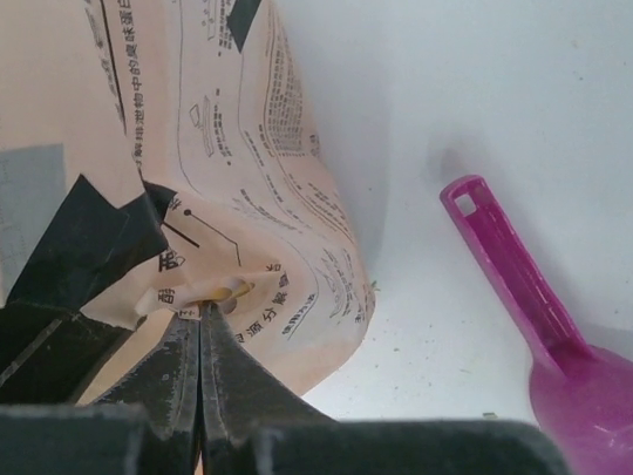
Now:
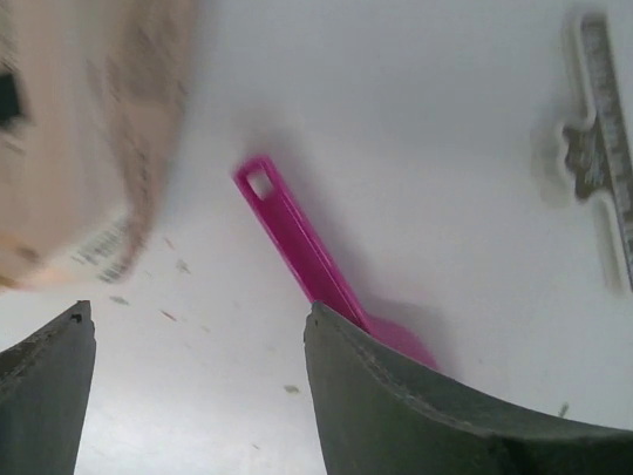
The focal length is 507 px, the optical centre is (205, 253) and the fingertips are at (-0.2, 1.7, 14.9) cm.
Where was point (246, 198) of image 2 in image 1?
[453, 217]
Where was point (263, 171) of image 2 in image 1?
[465, 193]
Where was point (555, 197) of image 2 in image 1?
out of view
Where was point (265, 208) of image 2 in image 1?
[469, 225]
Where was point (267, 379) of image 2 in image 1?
[476, 392]
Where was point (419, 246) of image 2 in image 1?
[628, 272]
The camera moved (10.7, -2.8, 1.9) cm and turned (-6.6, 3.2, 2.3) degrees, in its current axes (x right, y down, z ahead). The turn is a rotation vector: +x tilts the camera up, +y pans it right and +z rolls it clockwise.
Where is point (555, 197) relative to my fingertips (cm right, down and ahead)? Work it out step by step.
Match in image 1: out of view, so can't triangulate
Estimated depth ~ 26.3 cm
Right of the camera = (x - centre x) * depth / focal length = (555 - 205) * 26.3 / 507 = 18.2 cm
Down from the camera = (y - centre y) * depth / focal length = (197 - 253) * 26.3 / 507 = -2.9 cm
Offset = (right, down, depth) - fingertips = (18.2, -2.9, 26.3) - (-0.2, 1.7, 14.9) = (18.4, -4.6, 11.4) cm
Would closing now pinch that exact spot? no
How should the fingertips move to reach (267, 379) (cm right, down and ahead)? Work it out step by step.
Match in image 1: (476, 392)
Lens distortion: small
Corrected for the turn = (476, 392) rotated by (6.6, -3.2, -2.3) degrees = (439, 318)
Disparity in x = 439 - 267 = 172 px
Pixels from centre = 439 - 205 = 234 px
Depth = (focal length * move right - pixels from centre * move ahead) / disparity = (507 * 10.7 - 234 * 1.9) / 172 = (5424.9 - 444.6) / 172 = 4980.3 / 172 = 29.0 cm
Right of the camera = (x - centre x) * depth / focal length = (267 - 205) * 29.0 / 507 = 3.5 cm
Down from the camera = (y - centre y) * depth / focal length = (379 - 253) * 29.0 / 507 = 7.2 cm
Offset = (right, down, depth) - fingertips = (3.5, 7.2, 29.0) - (-0.2, 1.7, 14.9) = (3.7, 5.5, 14.1) cm
Would closing now pinch that exact spot? no
